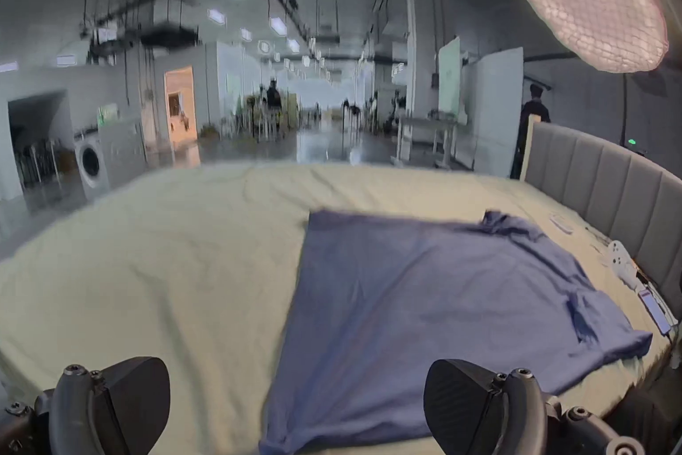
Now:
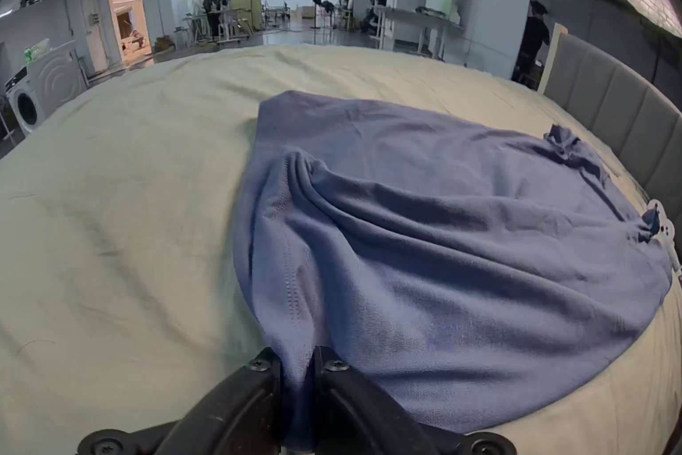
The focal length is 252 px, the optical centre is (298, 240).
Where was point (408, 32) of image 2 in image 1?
[424, 134]
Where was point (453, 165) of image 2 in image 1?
[397, 241]
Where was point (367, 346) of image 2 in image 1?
[347, 286]
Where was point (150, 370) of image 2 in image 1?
[277, 290]
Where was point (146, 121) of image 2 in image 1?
[245, 210]
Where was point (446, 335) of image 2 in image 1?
[375, 288]
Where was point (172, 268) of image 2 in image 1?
[282, 267]
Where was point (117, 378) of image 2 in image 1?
[263, 293]
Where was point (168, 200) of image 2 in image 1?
[275, 248]
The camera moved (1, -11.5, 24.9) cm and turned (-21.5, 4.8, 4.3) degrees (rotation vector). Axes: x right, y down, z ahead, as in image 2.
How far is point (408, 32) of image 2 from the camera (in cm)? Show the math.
In image 1: (424, 134)
Lens distortion: too large to triangulate
Estimated depth ≈ 374.5 cm
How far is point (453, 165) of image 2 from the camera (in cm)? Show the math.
In image 1: (397, 241)
Lens distortion: too large to triangulate
Estimated depth ≈ 18.4 cm
